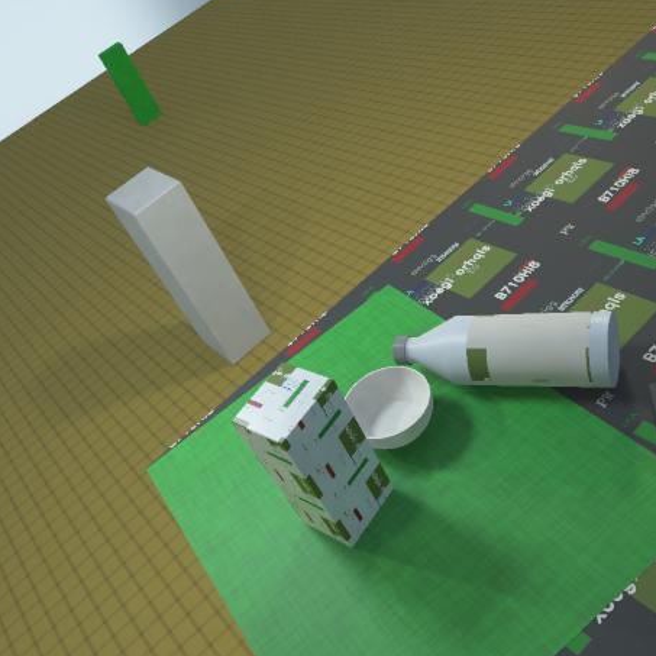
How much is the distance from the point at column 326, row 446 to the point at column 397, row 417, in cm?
15.0
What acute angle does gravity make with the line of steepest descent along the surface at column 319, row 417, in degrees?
0
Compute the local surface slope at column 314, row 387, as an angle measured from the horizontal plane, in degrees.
1
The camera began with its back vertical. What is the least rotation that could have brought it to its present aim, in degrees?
38
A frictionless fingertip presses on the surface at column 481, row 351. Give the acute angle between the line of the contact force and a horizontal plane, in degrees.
46
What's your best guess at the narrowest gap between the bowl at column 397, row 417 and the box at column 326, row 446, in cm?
1.6
